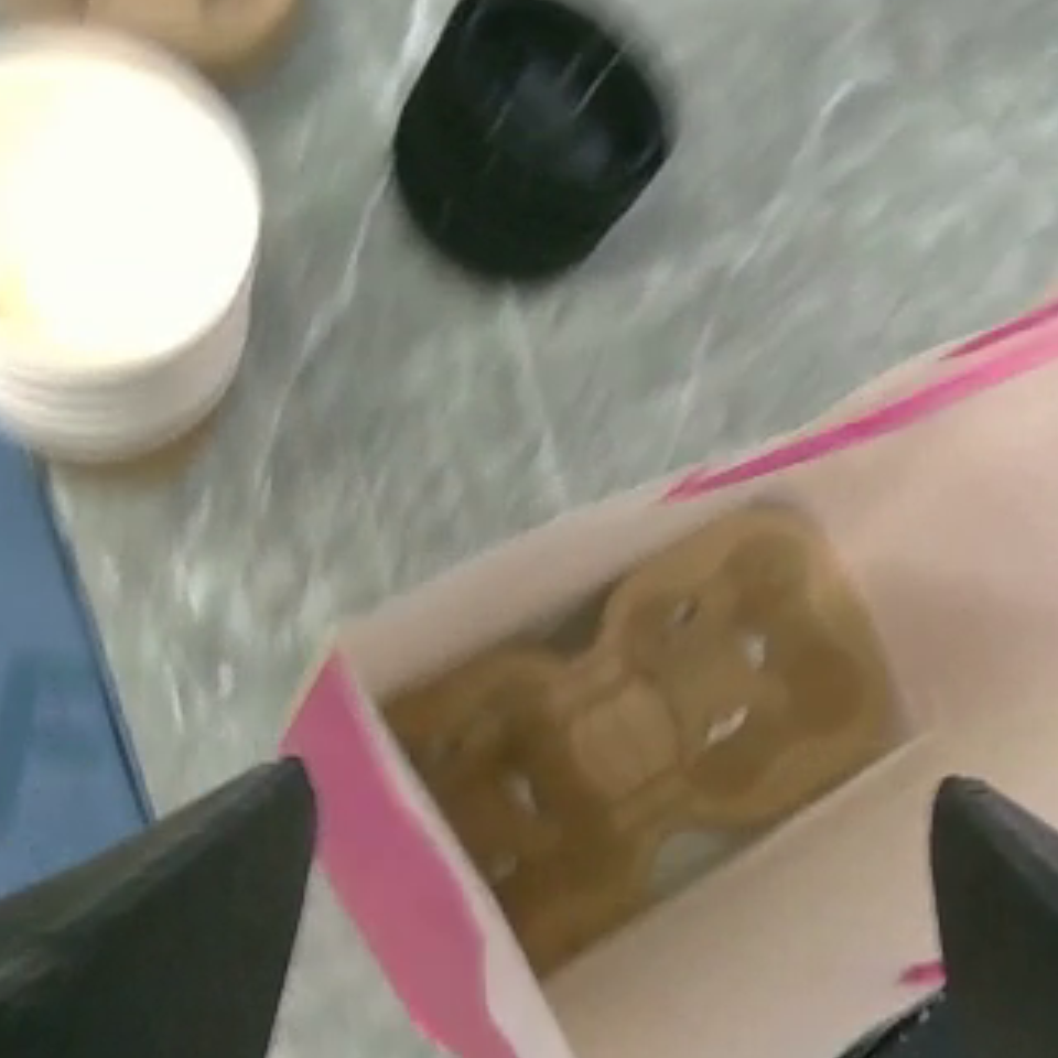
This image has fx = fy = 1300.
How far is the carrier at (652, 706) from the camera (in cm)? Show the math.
Actual span: about 10.2 cm
Edge pixels: (592, 605), (736, 846)
Span in pixels = sqrt((736 - 592)^2 + (846 - 605)^2) = 281 px
Depth = focal length * actual span / span in pixels = 1300 * 10.2 / 281 = 47.2 cm
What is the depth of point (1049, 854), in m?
0.113
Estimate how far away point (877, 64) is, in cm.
61.2
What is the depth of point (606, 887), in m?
0.451
